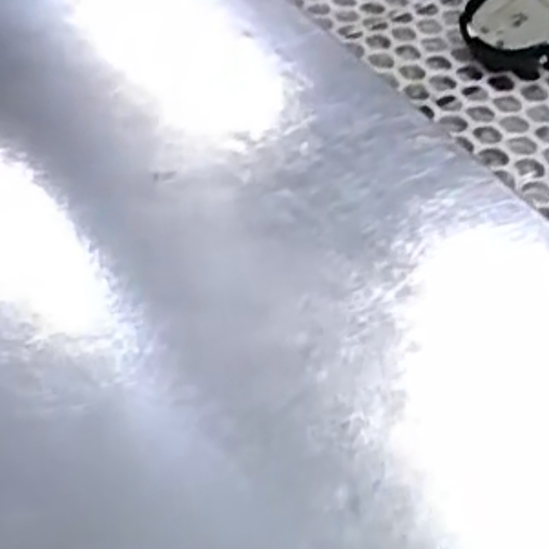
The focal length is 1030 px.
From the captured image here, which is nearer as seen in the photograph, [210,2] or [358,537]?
[358,537]

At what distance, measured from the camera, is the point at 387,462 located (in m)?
0.296

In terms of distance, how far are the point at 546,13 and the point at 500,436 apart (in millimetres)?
229

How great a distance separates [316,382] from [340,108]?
14.4 cm

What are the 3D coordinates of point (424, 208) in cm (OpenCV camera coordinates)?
(5.3, -2.3, 36.3)

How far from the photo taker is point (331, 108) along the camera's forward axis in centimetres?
42.0

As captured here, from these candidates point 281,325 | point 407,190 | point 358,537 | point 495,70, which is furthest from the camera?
point 495,70

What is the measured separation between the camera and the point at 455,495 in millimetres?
288

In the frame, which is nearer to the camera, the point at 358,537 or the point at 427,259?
the point at 358,537

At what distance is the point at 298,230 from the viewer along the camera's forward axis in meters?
0.367

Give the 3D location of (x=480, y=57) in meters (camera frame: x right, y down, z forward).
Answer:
(0.093, -0.098, 0.462)

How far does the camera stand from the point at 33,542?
0.290 m

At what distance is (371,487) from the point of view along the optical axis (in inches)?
11.43

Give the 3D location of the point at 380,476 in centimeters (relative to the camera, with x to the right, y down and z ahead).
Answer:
(3.0, 5.7, 29.2)

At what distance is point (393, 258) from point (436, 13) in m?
0.190

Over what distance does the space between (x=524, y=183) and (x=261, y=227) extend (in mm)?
109

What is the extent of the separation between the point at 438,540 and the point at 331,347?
7.5 centimetres

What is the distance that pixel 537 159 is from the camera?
413 millimetres

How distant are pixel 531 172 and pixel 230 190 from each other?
12.1 centimetres

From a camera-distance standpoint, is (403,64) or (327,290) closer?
(327,290)

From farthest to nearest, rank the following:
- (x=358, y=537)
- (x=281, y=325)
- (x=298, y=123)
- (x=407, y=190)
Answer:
1. (x=298, y=123)
2. (x=407, y=190)
3. (x=281, y=325)
4. (x=358, y=537)

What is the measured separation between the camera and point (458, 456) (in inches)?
11.73

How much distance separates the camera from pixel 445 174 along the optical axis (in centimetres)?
37.8
